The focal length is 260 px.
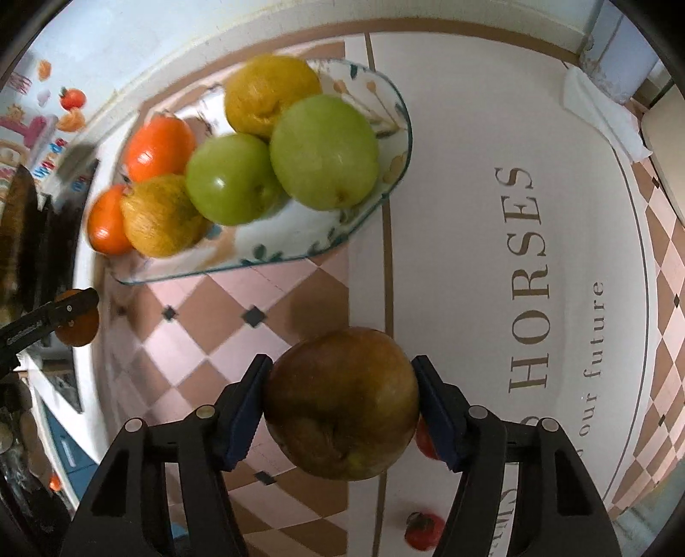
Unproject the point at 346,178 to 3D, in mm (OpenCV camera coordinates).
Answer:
(3, -47, 103)

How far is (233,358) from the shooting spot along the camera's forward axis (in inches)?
6.30

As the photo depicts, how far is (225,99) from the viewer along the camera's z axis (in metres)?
0.11

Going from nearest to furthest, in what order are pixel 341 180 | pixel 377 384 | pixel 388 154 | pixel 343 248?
pixel 377 384
pixel 341 180
pixel 388 154
pixel 343 248

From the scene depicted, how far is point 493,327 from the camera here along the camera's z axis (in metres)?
0.13

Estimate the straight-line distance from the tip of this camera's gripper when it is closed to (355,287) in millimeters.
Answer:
43

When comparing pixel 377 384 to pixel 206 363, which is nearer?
pixel 377 384

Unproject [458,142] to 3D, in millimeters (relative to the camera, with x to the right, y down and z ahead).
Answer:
(77, -97, 140)

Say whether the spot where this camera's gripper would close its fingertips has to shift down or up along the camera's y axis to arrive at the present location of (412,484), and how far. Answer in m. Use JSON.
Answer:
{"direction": "down", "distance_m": 0.086}

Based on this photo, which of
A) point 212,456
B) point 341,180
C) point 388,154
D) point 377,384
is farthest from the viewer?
point 388,154

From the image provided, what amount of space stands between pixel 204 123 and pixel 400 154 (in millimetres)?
173

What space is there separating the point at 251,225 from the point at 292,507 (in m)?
0.20

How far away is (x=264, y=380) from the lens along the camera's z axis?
0.10 metres

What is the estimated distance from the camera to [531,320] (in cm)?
12.4

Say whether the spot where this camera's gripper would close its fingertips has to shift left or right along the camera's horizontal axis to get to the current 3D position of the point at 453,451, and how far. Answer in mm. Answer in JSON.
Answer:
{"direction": "right", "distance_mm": 31}

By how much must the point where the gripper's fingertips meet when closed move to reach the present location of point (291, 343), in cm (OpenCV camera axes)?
(-3.0, -0.5, 2.3)

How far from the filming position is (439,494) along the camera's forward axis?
12.5cm

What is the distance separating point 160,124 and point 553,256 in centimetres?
28.4

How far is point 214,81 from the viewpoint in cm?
19.6

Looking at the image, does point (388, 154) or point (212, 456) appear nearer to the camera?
point (212, 456)

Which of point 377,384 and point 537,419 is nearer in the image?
point 377,384

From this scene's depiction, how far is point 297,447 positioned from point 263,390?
2.6cm

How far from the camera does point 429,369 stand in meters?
0.10

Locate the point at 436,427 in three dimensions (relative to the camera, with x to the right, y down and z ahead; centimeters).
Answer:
(3.3, 4.6, 7.7)

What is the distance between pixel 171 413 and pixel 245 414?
157mm

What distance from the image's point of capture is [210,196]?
0.378 feet

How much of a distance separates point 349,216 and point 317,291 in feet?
0.15
